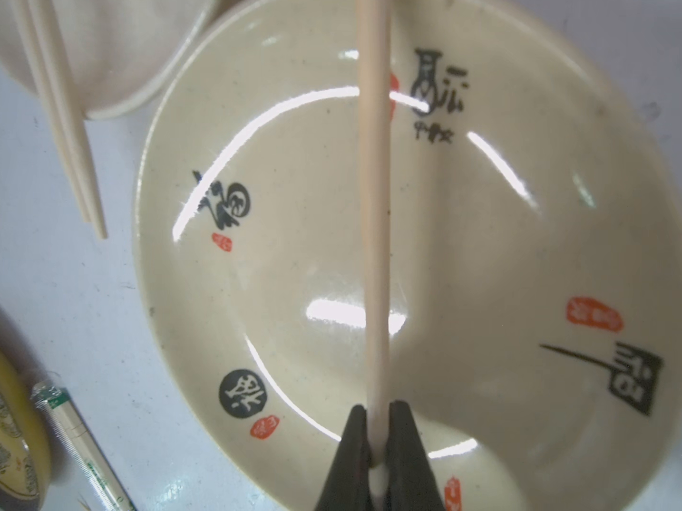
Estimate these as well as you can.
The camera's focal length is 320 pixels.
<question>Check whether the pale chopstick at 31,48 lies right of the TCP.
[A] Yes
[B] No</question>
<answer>[B] No</answer>
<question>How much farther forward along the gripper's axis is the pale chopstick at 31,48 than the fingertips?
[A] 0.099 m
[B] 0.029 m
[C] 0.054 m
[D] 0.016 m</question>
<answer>[C] 0.054 m</answer>
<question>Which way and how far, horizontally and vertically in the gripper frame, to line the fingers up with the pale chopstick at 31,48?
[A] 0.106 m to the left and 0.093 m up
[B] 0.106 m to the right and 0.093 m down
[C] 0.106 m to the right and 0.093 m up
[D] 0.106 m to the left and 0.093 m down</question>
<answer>[A] 0.106 m to the left and 0.093 m up</answer>
